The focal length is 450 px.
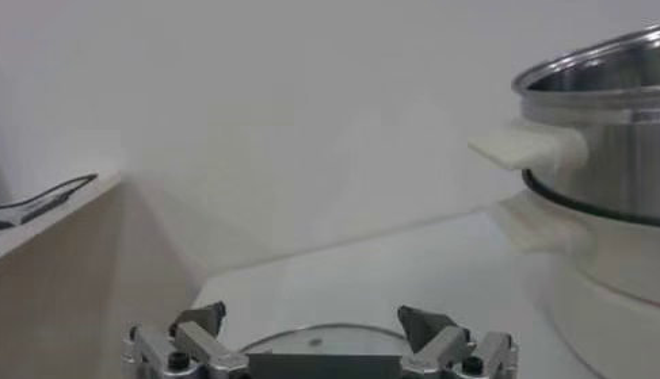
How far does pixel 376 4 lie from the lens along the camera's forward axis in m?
0.612

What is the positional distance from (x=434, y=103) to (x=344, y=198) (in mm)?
187

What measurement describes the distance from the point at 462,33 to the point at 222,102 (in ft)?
1.134

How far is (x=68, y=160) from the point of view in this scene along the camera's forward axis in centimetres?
67.0

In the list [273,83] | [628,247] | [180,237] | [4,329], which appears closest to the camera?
[628,247]

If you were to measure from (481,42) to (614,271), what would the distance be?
1.389ft

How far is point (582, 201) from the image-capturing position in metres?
0.283

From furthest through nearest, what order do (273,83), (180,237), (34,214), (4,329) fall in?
(4,329)
(180,237)
(273,83)
(34,214)

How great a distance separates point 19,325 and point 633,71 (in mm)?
972

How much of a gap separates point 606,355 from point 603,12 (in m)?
0.482

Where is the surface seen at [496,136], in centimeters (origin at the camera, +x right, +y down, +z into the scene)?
(11.5, -3.7, 32.1)

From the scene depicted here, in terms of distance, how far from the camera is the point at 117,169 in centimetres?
67.3

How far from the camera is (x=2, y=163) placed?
0.672 meters

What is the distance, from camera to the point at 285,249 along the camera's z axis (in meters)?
0.703

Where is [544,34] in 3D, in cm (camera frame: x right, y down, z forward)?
(28.4, -20.6, 62.0)

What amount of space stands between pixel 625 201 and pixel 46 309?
85.7 centimetres

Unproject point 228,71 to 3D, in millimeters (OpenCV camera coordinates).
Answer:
(-146, -169, 634)

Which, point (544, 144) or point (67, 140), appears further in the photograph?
point (67, 140)

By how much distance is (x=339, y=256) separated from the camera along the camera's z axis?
65.9cm

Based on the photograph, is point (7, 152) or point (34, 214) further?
point (7, 152)

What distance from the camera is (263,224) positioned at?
0.693 metres

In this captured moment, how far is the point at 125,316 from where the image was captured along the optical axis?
2.457 ft

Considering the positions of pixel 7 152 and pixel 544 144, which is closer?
pixel 544 144
